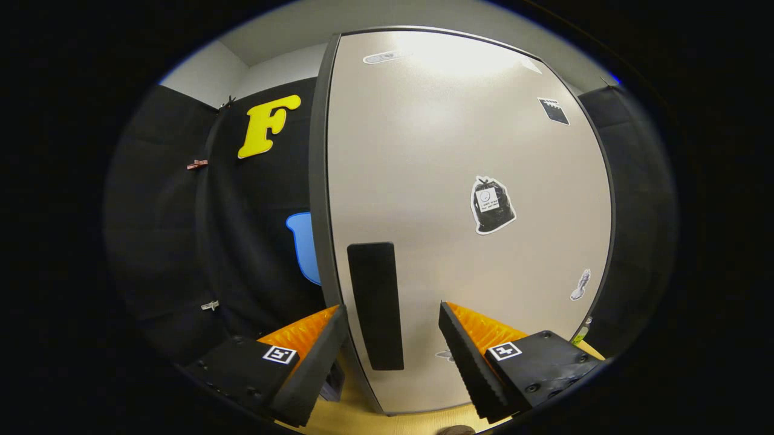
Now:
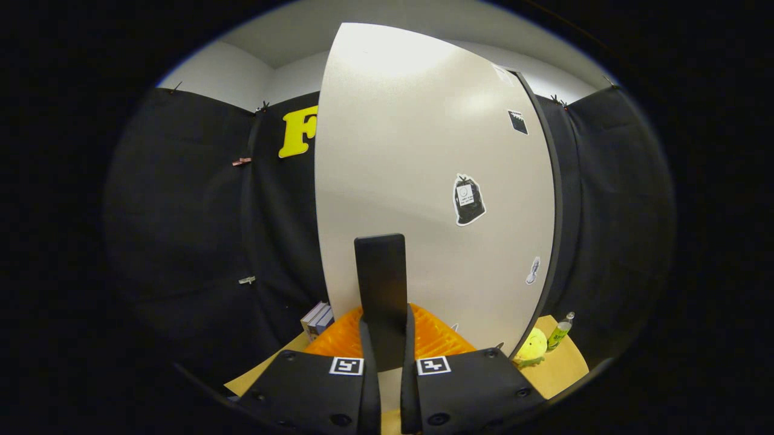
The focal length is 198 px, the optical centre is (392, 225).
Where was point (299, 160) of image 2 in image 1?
[260, 161]
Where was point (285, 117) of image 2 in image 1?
[250, 111]
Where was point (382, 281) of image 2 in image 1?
moved
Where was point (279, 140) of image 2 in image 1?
[240, 138]
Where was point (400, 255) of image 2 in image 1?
moved
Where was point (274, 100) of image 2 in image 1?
[242, 94]
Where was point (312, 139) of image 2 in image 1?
[278, 135]
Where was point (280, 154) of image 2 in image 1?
[240, 155]
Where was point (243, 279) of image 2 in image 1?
[205, 304]
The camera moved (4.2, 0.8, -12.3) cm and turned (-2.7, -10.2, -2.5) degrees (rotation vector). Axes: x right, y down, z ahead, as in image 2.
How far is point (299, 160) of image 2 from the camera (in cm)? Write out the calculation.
In image 1: (260, 161)
Lens distortion: too large to triangulate
Depth ≈ 75.1 cm
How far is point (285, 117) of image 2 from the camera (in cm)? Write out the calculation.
In image 1: (250, 111)
Lens distortion: too large to triangulate
Depth ≈ 71.8 cm
